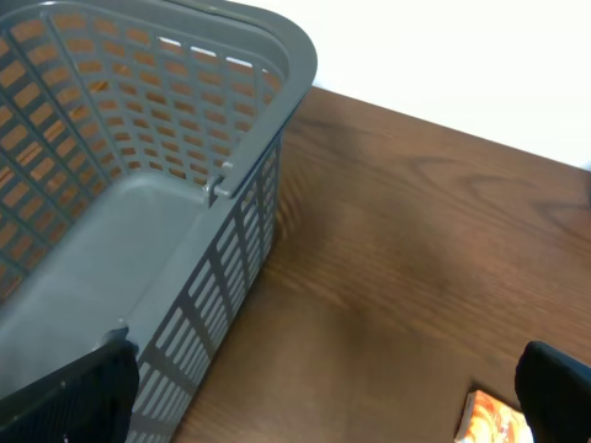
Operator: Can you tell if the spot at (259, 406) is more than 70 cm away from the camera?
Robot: No.
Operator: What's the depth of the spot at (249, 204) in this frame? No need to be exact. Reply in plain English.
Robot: Roughly 30 cm from the viewpoint.
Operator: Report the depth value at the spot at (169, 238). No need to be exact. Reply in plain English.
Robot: It's roughly 52 cm from the lens.
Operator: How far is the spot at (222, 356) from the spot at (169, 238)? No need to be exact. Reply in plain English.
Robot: 17 cm or so.
